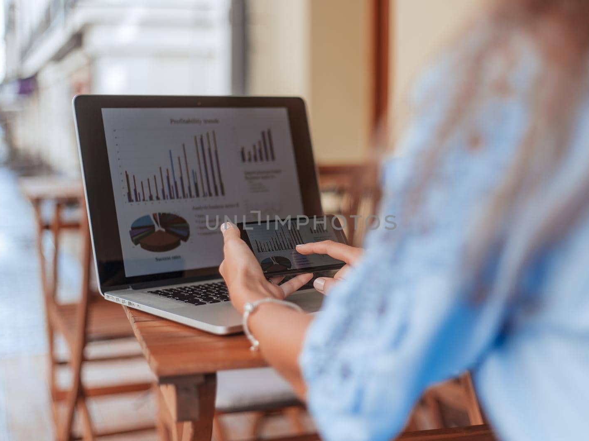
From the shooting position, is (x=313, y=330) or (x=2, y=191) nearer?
(x=313, y=330)

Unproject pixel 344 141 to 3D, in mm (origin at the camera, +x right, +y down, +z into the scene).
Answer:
(342, -532, 4392)

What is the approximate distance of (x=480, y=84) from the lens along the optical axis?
410 mm

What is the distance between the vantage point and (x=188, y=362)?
630 mm

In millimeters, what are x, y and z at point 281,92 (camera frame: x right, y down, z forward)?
(-98, -947, 4810)

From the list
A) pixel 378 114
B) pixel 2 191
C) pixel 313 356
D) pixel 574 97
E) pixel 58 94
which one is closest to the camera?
pixel 574 97

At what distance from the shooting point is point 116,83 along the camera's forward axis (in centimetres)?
557

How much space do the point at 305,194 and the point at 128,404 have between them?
1678 millimetres

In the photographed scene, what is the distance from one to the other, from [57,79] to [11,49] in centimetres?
79

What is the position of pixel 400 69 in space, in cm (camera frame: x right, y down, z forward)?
(52, -75, 321)

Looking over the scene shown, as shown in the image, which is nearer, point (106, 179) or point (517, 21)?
point (517, 21)

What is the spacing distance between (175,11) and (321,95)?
173 cm

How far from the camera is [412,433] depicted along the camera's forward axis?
0.85 m

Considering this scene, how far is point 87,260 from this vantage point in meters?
1.62

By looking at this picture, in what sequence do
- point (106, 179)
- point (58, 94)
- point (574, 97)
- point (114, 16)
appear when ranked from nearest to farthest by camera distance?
point (574, 97) < point (106, 179) < point (114, 16) < point (58, 94)

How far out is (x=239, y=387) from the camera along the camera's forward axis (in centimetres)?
129

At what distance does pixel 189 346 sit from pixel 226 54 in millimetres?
4979

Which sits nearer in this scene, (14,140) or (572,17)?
(572,17)

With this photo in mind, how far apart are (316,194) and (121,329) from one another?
3.07 ft

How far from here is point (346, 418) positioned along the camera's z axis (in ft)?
1.57

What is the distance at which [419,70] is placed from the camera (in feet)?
1.47

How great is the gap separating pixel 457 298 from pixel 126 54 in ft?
18.0

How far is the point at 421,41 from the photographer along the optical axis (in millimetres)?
3015
